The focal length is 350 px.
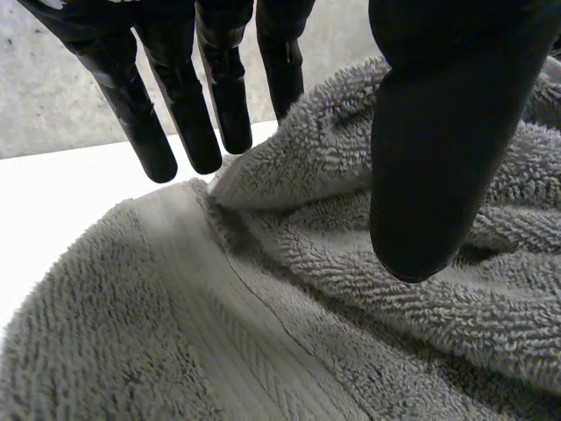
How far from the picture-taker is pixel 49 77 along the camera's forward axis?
0.494 m

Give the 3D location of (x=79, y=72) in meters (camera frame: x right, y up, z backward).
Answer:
(-0.308, 0.215, -0.520)

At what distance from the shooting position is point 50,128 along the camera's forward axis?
0.510 meters

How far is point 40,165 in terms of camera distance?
0.461 metres

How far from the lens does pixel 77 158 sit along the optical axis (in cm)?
49.7

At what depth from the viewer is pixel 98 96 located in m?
0.549

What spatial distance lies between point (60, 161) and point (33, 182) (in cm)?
8.6

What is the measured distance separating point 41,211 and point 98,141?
0.867 ft

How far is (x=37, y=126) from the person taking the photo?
1.633ft

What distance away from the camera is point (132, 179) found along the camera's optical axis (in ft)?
1.401

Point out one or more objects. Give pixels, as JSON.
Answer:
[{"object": "towel", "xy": [307, 333]}]

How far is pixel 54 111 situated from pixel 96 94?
0.069 meters

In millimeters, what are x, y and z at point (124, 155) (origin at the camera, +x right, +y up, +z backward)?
(-238, 88, -521)

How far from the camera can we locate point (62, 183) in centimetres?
40.6
